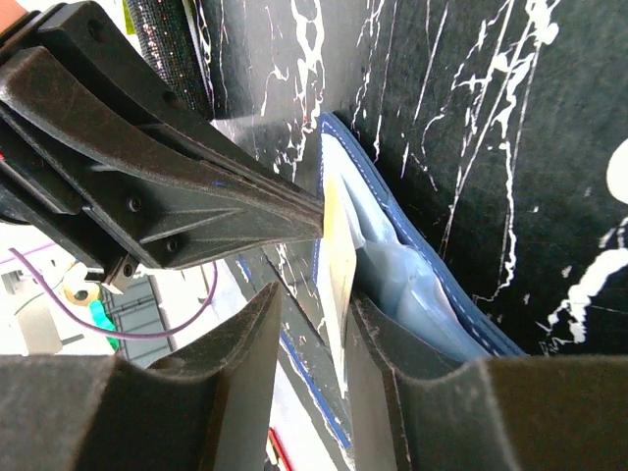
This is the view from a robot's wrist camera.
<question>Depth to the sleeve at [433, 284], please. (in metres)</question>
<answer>0.113 metres</answer>
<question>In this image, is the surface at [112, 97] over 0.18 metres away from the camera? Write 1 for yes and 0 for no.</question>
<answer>0</answer>
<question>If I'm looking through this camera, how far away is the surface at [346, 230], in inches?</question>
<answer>5.2 inches</answer>
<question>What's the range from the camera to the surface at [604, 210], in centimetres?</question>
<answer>7.3 centimetres</answer>
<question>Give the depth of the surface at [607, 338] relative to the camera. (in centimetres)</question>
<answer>8.0 centimetres</answer>
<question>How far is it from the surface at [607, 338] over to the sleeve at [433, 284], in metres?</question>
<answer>0.043 metres</answer>
